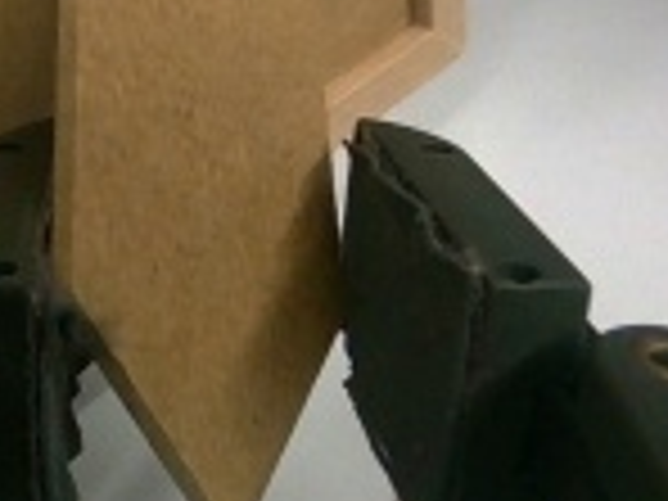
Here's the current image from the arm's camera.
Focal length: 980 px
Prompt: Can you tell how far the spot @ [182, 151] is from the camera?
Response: around 8.8 cm

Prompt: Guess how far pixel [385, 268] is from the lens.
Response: around 9.3 cm

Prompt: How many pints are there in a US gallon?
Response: Eight pints.

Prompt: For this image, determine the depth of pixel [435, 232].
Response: around 8.5 cm

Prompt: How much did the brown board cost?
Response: Can't tell from a photo.

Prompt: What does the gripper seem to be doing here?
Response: Gripping a brown, wood-like board.

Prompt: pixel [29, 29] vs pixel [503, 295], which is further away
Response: pixel [29, 29]

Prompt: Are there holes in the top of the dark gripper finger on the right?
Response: Yes, there are.

